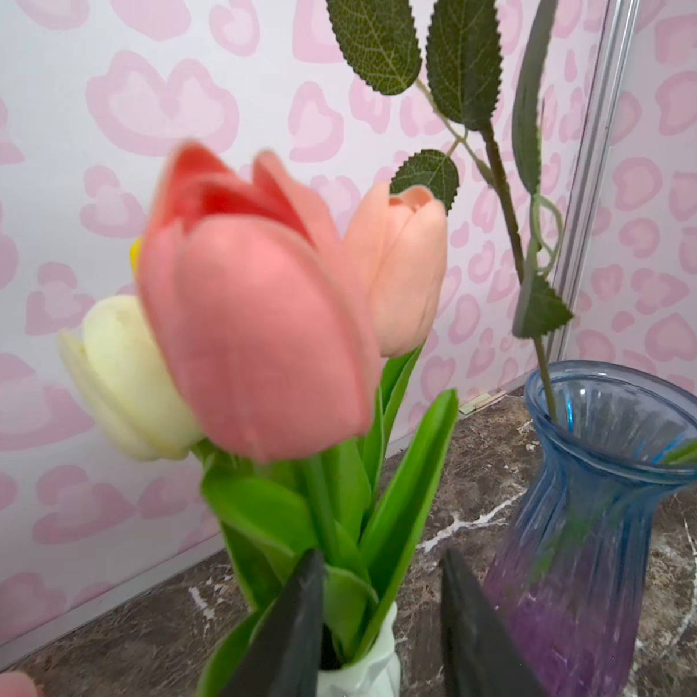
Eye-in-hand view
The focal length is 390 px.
Going 0.045 meters along the direction the fingers point: short of the salmon-pink tulip seen at (395, 240) still? True or false? false
to point at the salmon-pink tulip seen at (395, 240) how must the gripper move in left right and up down
Round it. To center the salmon-pink tulip seen at (395, 240) on the tool axis, the gripper moves 0.00 meters right and 0.07 meters up.
To center the gripper on the white tulip seen at (117, 364), go left or right? Aligning the TCP with the white tulip seen at (117, 364) requires a shift to the left.
